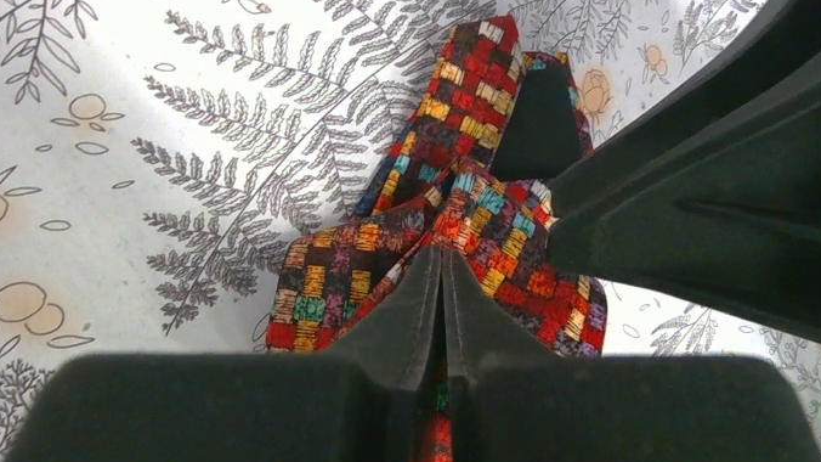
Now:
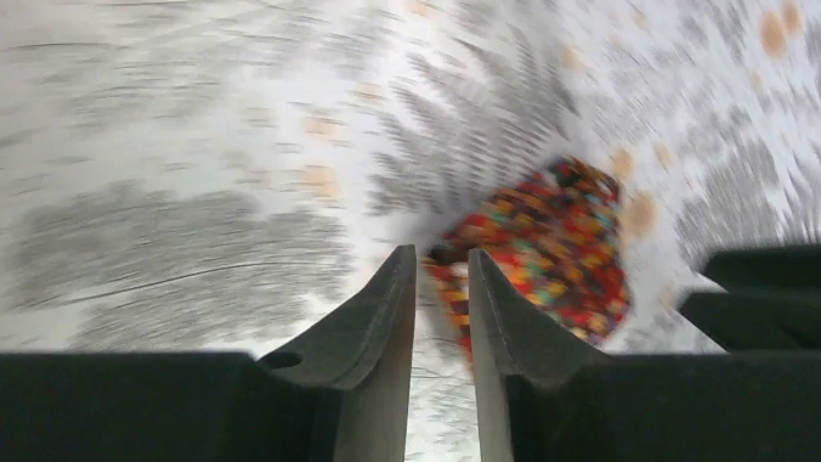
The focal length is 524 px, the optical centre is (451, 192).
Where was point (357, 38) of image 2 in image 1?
[25, 12]
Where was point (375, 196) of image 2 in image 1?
[165, 291]
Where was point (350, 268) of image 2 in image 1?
hidden
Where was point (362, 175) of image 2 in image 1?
[125, 265]
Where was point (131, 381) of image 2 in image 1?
on the gripper
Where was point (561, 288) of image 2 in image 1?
hidden
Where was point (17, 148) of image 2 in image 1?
out of view
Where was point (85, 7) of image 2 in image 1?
out of view
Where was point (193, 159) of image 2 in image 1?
out of view
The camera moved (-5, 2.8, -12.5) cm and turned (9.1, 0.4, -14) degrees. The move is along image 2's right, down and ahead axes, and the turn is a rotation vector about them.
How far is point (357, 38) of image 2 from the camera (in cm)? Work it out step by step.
Match in image 1: (25, 12)
Lens distortion: small
Without the rotation = (25, 12) rotated by (-9.1, -0.4, 14) degrees = (86, 8)
Parallax in x = 86 - 357 = -271 px
Pixels from centre = 86 - 451 = -365 px
Depth = (focal length × move right - pixels from centre × move ahead) / parallax = (524 × (-5) - (-365) × (-12.5)) / (-271) = (-2620 - 4562.5) / (-271) = -7182.5 / (-271) = 26.5 cm
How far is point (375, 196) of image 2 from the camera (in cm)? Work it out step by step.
Match in image 1: (165, 291)
Lens distortion: small
Without the rotation = (165, 291) rotated by (-9.1, -0.4, 14) degrees = (124, 303)
Parallax in x = 124 - 375 = -251 px
Pixels from centre = 124 - 451 = -327 px
Depth = (focal length × move right - pixels from centre × move ahead) / parallax = (524 × (-5) - (-327) × (-12.5)) / (-251) = (-2620 - 4087.5) / (-251) = -6707.5 / (-251) = 26.7 cm
